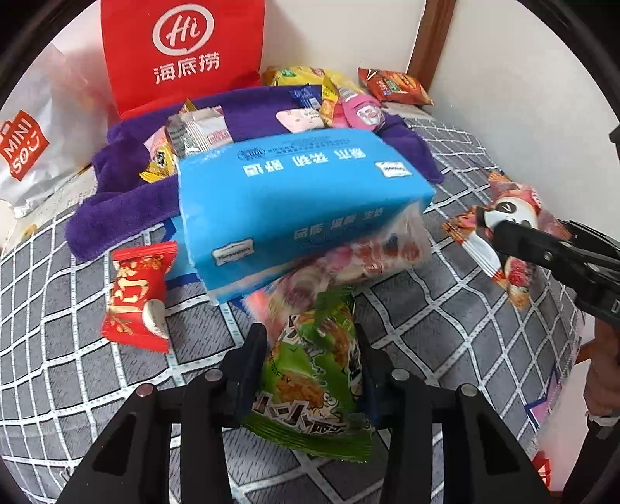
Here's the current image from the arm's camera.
**Need to know how much deeper the spot at pixel 214,86 is than the spot at pixel 240,181. [cm]**
13.9 centimeters.

**Distance, the spot at pixel 240,181 to the spot at pixel 364,137, in cm?**
I'd say 10.4 centimeters.

**How far back from the lens is the spot at pixel 220,80, in cm?**
Roughly 25.0 centimeters.

**Going by depth from the camera, is the spot at pixel 463,232 the nearer one relative to the spot at pixel 140,119? (Y/N)**
Y

**What's the range from the camera to the spot at pixel 364,137, in cm?**
That's 15.6 centimeters.

**need distance the spot at pixel 214,86 to the spot at pixel 463,232
[cm]**
Straight line: 36.1 centimeters.

**What's the depth of the spot at pixel 357,334 in this frame, in cm?**
9.9 centimeters, roughly.

**Quick check: how far is the spot at pixel 140,119 from the spot at pixel 220,80, in cm?**
Straight line: 12.9 centimeters.

